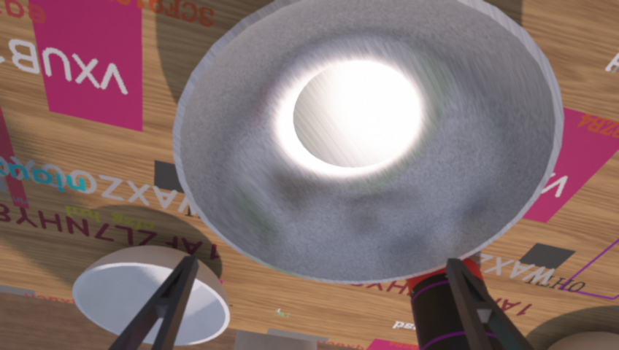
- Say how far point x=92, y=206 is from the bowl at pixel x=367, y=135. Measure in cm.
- That's roughly 19 cm.
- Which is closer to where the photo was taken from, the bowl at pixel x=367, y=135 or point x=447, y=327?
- The bowl at pixel x=367, y=135, it seems.
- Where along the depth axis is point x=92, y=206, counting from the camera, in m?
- Maybe 0.26 m.
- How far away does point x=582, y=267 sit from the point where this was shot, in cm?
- I'd say 29 cm.
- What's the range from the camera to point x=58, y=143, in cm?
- Somewhere near 23 cm.
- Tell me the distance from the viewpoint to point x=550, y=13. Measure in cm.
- 17 cm from the camera.
